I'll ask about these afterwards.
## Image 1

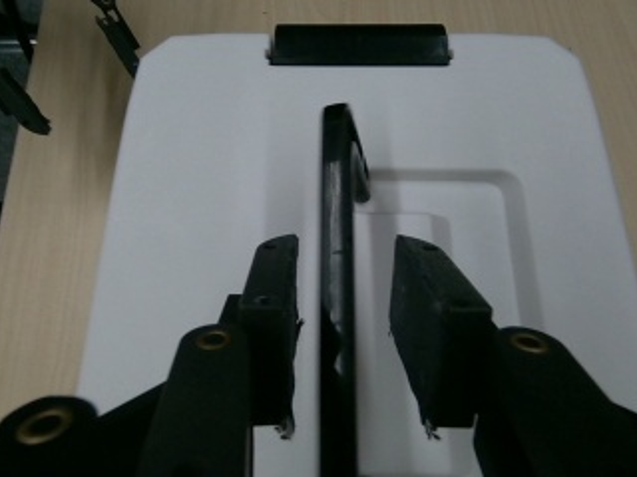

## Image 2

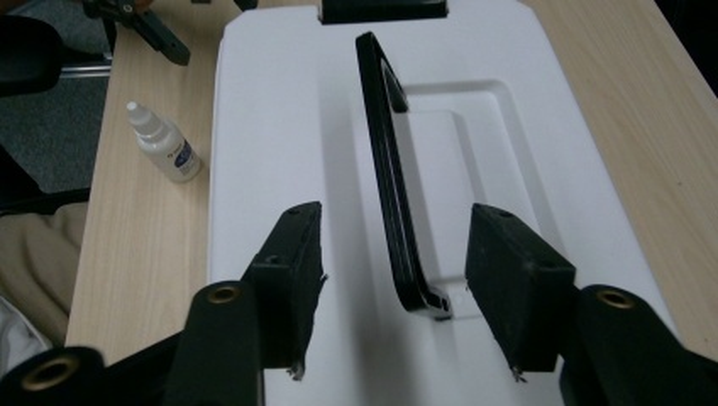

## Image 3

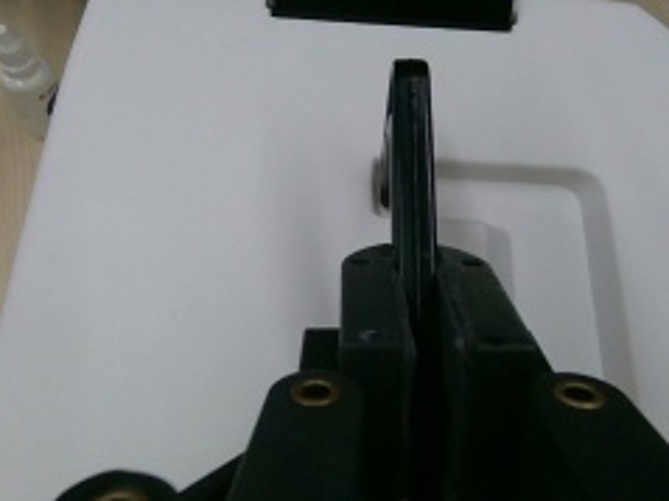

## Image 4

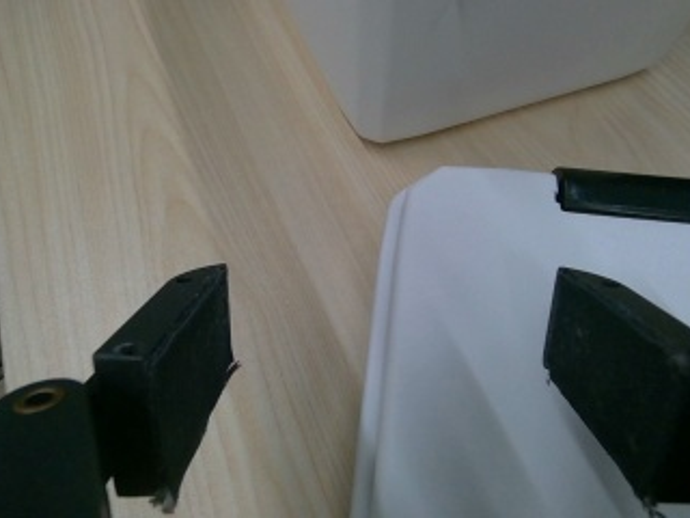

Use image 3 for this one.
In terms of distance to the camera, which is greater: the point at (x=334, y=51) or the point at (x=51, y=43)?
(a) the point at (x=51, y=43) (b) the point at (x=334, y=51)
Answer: (a)
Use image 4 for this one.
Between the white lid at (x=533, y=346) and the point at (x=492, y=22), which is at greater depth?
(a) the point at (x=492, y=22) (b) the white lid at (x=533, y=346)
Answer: (a)
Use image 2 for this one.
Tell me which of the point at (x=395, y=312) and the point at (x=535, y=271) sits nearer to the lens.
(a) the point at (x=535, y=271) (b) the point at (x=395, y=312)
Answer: (a)
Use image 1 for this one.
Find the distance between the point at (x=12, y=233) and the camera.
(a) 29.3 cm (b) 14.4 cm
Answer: (a)
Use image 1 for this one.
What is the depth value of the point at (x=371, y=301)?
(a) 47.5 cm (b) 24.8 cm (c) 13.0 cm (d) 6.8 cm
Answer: (c)
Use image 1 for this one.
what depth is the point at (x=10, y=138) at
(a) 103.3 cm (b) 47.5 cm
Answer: (a)
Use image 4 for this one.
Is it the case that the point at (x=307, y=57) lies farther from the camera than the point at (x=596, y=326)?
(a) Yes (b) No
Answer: (a)
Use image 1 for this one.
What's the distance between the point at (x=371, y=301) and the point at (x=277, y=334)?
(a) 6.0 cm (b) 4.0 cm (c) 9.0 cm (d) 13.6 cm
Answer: (a)
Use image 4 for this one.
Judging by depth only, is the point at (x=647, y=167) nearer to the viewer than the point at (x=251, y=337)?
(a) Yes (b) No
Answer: (b)
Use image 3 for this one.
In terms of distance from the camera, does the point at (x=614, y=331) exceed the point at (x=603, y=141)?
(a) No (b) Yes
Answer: (a)
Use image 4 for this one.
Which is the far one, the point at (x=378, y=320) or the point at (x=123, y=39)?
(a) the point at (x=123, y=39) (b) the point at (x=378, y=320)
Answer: (a)
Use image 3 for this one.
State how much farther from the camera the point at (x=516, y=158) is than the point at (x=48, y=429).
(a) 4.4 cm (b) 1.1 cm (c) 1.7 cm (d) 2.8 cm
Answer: (a)
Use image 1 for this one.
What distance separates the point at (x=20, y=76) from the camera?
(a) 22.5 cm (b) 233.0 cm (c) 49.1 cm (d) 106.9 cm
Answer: (d)
